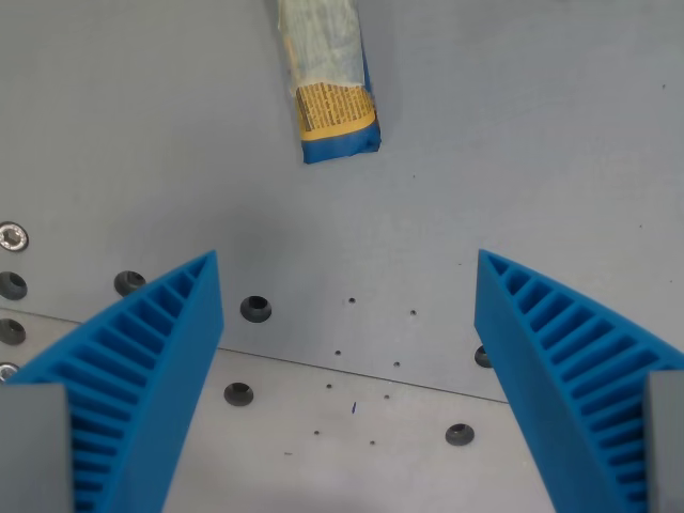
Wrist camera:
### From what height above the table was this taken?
32 cm

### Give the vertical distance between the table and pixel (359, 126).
2 cm

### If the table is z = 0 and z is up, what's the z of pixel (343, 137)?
2 cm

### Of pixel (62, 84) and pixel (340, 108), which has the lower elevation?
Pixel (62, 84)

